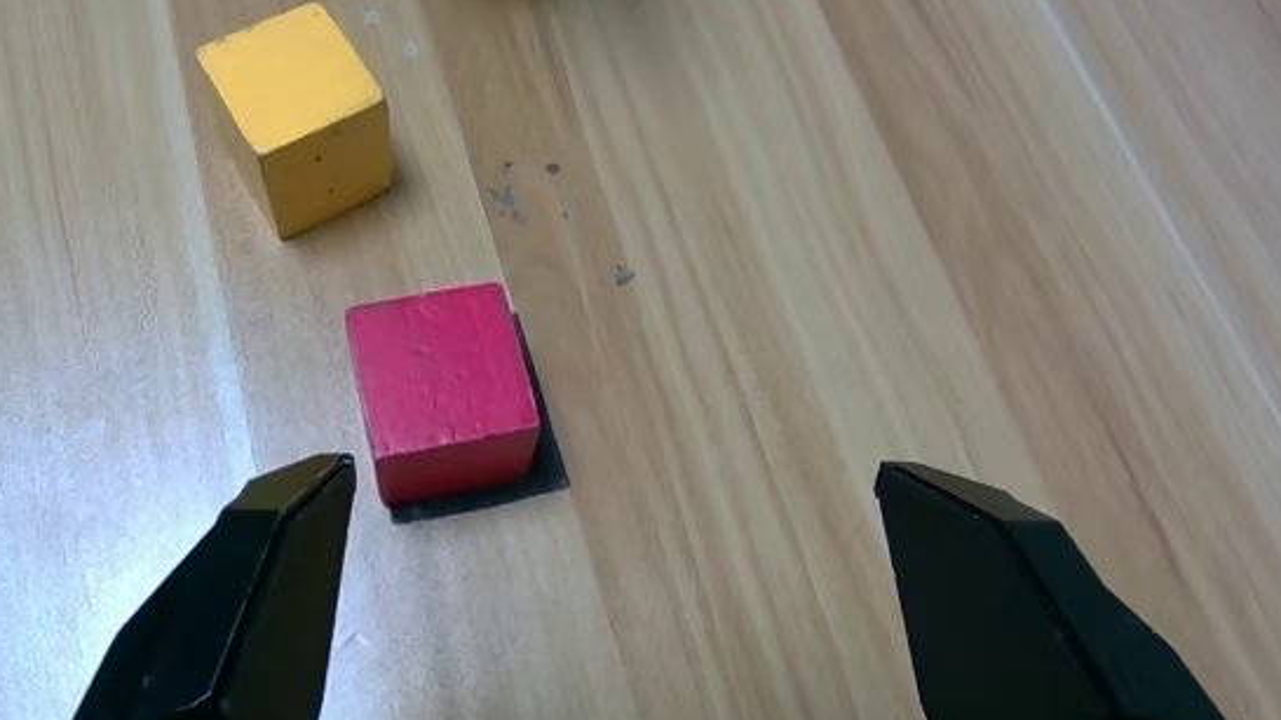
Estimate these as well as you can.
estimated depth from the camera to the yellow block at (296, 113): 24.1 centimetres
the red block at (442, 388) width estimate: 3.9 centimetres
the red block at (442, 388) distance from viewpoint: 21.8 centimetres
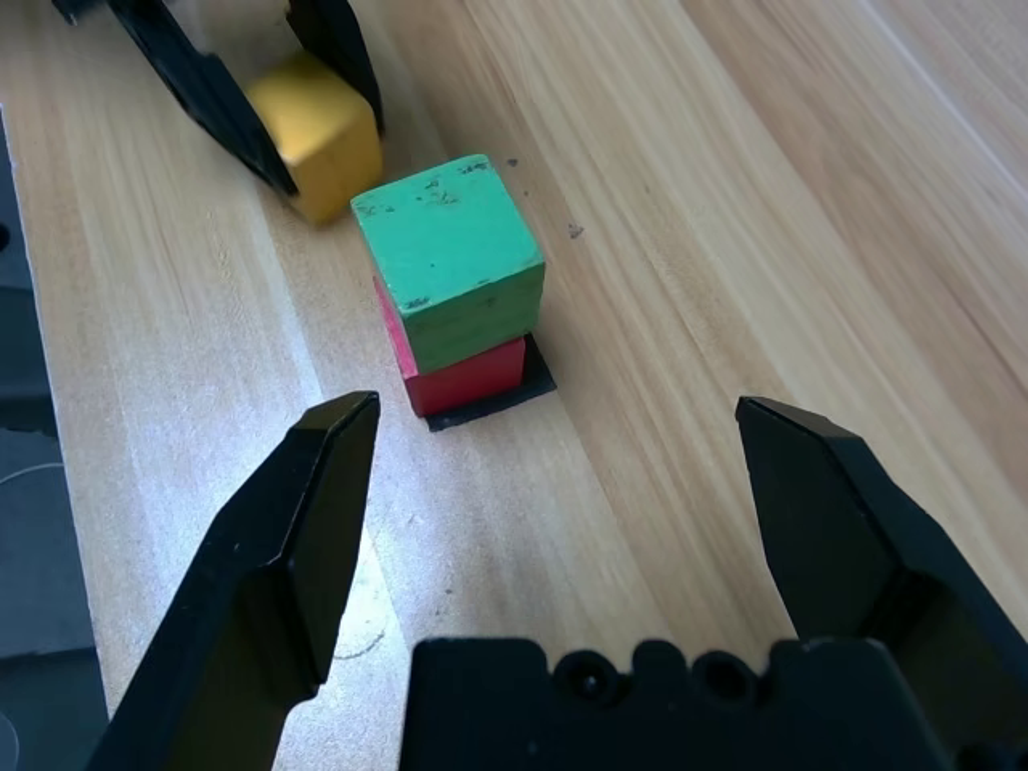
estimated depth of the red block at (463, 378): 20.5 centimetres
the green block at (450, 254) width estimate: 3.9 centimetres
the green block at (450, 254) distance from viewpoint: 15.8 centimetres
